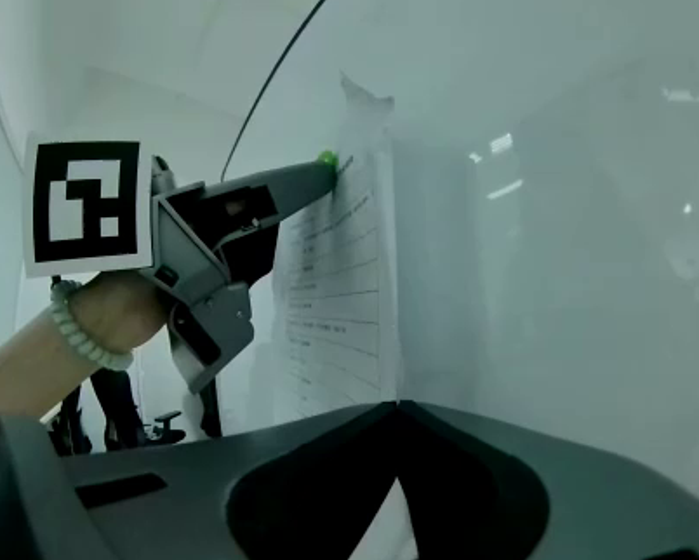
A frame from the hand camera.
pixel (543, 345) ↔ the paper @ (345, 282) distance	12.0cm
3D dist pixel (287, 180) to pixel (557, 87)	15.6cm
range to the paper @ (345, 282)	17.0cm
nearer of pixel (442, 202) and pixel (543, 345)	pixel (543, 345)
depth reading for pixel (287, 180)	16.7cm
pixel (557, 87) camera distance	7.0cm
